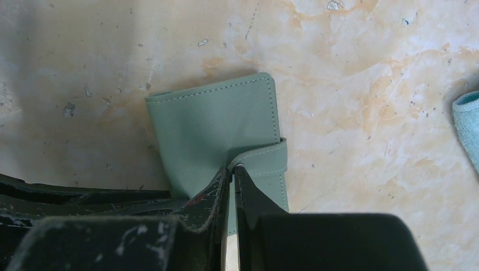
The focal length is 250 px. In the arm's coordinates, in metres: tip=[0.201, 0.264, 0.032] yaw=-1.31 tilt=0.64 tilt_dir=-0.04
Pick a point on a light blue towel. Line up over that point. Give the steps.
Light blue towel: at (466, 104)
Going straight down, the gripper lands at: (226, 158)
Gap right in the image ≈ 0.183 m
Gap up in the image ≈ 0.036 m
Image right, in the arm's axes = (cos(yaw), sin(yaw)) = (cos(-1.31), sin(-1.31)) = (0.258, -0.966)
Image up, in the arm's axes = (-sin(yaw), cos(yaw)) = (0.966, 0.258)
Move = gap right × image right + gap up × image up = 0.183 × (0.258, -0.966) + 0.036 × (0.966, 0.258) = (0.082, -0.167) m
Target = tip + move = (0.201, 0.264) + (0.082, -0.167) = (0.283, 0.097) m
Length of the move = √(0.082² + (-0.167)²) = 0.186 m
Lined up already (within 0.02 m)? 0.186 ≥ 0.02, so no
